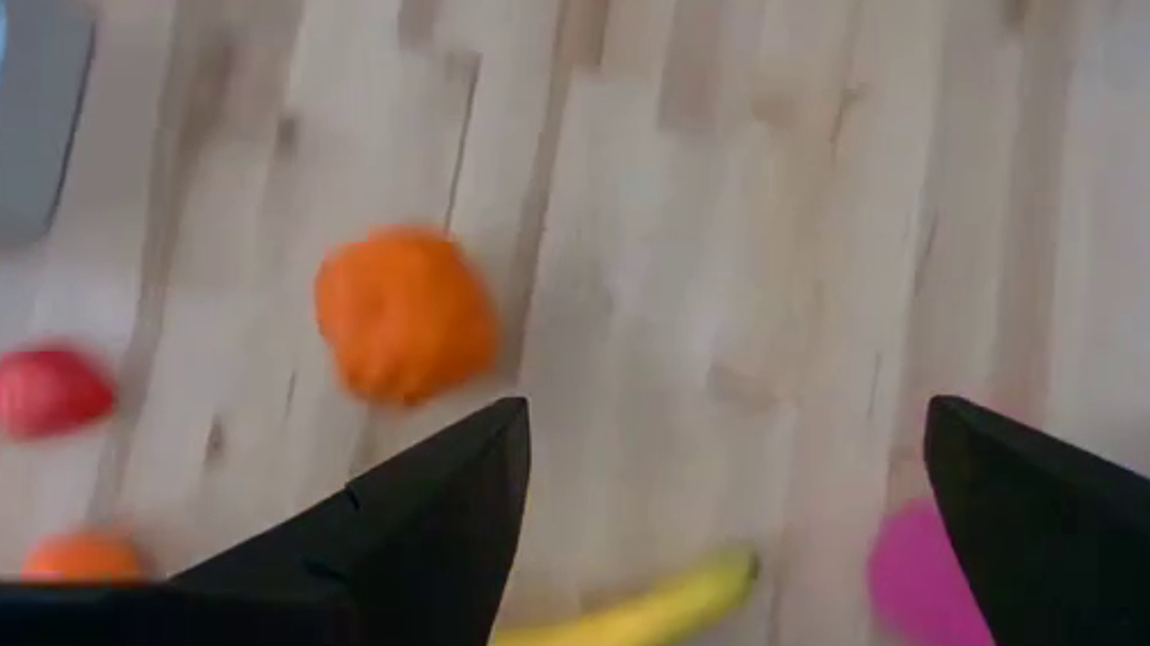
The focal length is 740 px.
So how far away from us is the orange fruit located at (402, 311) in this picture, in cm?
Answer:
27.7 cm
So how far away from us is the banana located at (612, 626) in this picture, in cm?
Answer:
30.1 cm
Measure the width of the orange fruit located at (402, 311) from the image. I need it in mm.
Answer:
64 mm
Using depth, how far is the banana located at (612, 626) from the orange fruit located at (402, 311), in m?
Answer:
0.152 m
